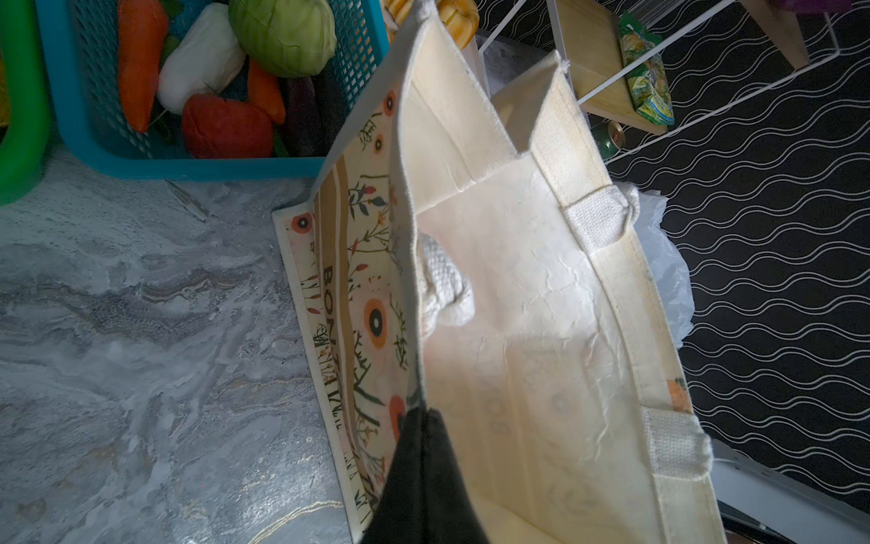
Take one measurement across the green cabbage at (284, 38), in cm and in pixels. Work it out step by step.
True size ~ 9.1 cm
Edge pixels: (238, 38), (335, 38)
Apparent size = 335 - 238 = 97 px
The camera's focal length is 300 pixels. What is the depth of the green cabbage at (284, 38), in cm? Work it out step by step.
Distance from the camera = focal length * true size / apparent size = 300 * 9.1 / 97 = 28.1 cm
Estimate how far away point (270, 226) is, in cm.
34.3
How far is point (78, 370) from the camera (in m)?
0.250
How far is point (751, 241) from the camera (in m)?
0.577
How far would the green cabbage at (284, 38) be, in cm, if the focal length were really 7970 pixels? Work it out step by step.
Distance from the camera = focal length * true size / apparent size = 7970 * 9.1 / 97 = 747.7 cm
